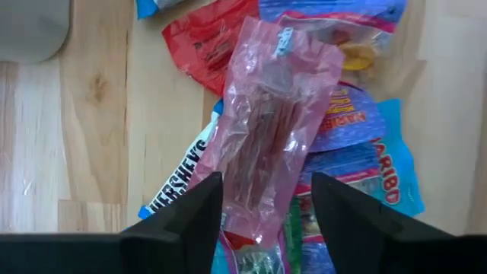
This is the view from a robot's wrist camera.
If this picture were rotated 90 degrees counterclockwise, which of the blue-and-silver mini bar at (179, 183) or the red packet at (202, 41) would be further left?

the red packet

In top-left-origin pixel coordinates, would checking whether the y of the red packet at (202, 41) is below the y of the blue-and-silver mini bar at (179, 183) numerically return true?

yes

